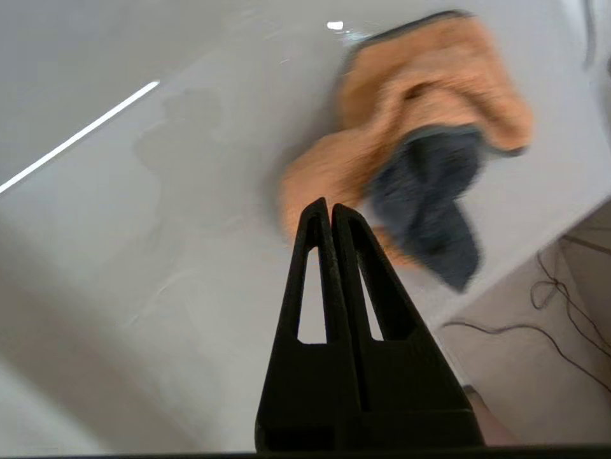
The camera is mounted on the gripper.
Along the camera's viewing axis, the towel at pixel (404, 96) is 225 mm out.
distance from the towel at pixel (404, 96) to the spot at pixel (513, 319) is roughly 1276 mm
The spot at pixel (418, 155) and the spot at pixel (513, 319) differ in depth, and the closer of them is the spot at pixel (418, 155).
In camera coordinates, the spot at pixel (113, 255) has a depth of 244 mm.
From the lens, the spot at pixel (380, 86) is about 240 mm away.
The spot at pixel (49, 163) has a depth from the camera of 225 mm.
